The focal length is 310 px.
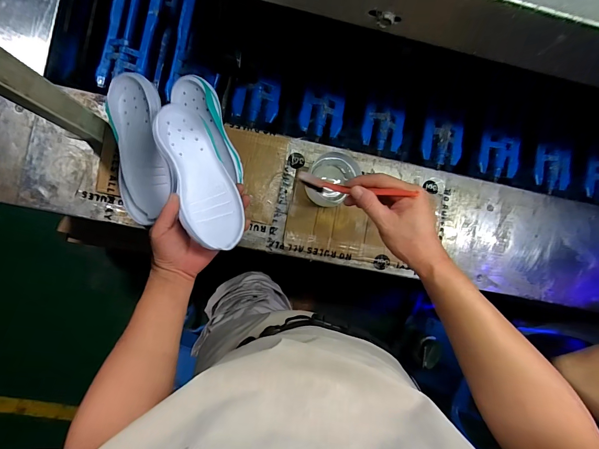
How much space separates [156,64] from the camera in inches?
32.05

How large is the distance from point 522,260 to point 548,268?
0.205 feet

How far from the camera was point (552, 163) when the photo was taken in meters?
0.716

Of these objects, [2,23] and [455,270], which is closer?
[455,270]

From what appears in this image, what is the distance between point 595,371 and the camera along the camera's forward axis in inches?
19.74

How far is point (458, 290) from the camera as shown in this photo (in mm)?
336

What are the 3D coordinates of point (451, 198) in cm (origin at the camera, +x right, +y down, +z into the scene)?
(32.0, -5.5, 65.2)

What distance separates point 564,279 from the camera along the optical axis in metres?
0.676

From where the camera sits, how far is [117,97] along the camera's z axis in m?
0.515

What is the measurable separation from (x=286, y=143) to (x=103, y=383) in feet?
1.560

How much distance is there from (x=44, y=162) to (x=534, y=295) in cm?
101.9

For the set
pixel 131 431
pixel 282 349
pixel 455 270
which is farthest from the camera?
pixel 455 270

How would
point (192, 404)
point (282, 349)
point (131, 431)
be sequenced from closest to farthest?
point (131, 431)
point (192, 404)
point (282, 349)

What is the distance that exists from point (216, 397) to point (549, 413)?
0.304 meters

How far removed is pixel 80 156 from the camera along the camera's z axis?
58.0cm

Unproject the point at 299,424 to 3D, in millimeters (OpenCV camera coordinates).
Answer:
(0, 166, 257)

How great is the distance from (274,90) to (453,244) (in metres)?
0.499

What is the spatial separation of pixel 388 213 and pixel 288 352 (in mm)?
188

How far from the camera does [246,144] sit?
1.993ft

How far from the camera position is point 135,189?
55.0 centimetres

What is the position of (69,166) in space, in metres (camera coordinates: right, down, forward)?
(-0.429, -0.109, 0.578)

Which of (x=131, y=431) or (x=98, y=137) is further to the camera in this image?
(x=98, y=137)
